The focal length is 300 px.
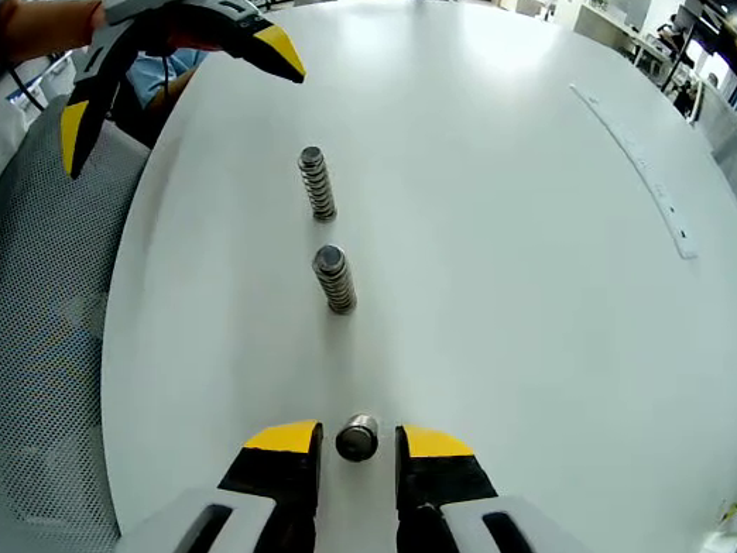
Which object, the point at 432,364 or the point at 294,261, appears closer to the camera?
the point at 432,364

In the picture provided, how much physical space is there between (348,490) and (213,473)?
8.2cm

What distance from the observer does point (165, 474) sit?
12.9cm

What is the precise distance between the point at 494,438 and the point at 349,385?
0.091m

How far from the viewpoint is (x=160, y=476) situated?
128mm

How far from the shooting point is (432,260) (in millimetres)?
188

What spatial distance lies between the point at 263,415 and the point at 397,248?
0.131 metres

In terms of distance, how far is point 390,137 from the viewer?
236 millimetres

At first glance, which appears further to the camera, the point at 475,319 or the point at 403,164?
the point at 403,164

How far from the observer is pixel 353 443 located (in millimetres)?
99

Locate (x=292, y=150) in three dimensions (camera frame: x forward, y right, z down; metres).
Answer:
(0.232, -0.063, -0.107)

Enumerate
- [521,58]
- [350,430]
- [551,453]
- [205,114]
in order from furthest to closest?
1. [521,58]
2. [205,114]
3. [551,453]
4. [350,430]

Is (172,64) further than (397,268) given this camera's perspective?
Yes

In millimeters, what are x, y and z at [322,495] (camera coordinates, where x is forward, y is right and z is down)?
(132, -23, 121)

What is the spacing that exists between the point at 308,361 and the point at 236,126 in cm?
24.0

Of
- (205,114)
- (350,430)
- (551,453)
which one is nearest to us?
(350,430)

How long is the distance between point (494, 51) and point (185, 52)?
2.656 feet

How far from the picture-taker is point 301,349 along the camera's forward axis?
0.546ft

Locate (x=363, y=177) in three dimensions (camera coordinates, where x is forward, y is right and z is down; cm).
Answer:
(21.7, -0.3, -7.5)

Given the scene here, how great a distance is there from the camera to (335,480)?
0.136 meters

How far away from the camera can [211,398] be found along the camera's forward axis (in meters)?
0.153

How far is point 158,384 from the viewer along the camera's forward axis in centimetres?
15.5

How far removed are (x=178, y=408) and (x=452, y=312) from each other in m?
0.183
